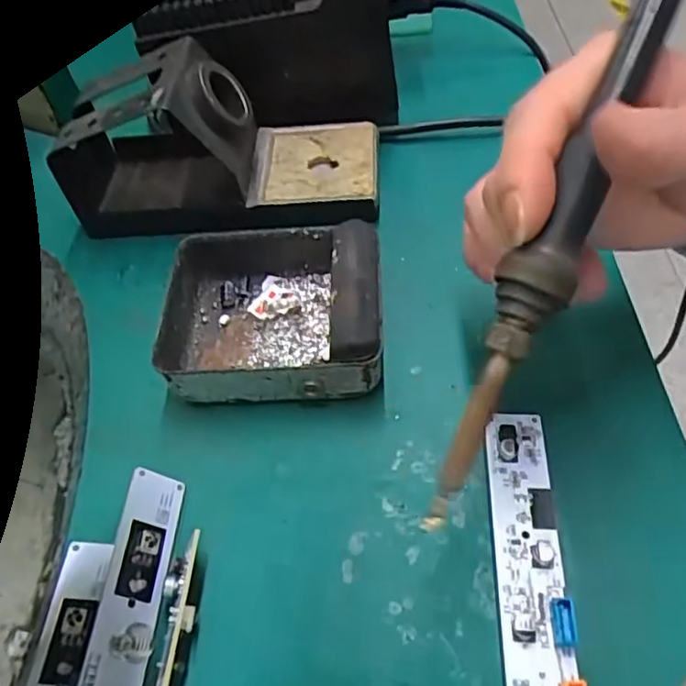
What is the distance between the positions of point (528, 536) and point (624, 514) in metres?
0.04

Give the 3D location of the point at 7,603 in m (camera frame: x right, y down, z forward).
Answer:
(-0.102, 0.080, 0.186)

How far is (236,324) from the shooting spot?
28.7 cm

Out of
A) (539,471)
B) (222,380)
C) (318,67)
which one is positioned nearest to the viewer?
(539,471)

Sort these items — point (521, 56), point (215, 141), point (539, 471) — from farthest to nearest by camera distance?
point (521, 56) → point (215, 141) → point (539, 471)

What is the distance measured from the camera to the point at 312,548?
22.1 centimetres

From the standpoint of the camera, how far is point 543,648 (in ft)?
0.61

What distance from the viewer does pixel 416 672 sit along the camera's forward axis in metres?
0.19

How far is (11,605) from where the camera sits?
0.611 ft

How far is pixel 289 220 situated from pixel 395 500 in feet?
0.54

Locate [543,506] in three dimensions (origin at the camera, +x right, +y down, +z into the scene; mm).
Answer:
(70, 57, 214)

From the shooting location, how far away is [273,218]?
32.3 centimetres

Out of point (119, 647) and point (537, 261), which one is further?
point (119, 647)

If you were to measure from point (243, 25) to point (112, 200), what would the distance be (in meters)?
0.12

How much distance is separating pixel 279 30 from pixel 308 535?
26.2 centimetres

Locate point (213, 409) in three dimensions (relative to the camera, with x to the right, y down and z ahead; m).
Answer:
(-0.055, 0.028, 0.261)

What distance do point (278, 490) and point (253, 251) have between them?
0.382 ft

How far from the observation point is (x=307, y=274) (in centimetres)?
30.1

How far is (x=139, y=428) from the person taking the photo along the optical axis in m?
0.26

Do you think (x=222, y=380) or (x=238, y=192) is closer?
(x=222, y=380)

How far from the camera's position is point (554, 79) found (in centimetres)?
18.4

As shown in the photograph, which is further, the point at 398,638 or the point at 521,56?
the point at 521,56
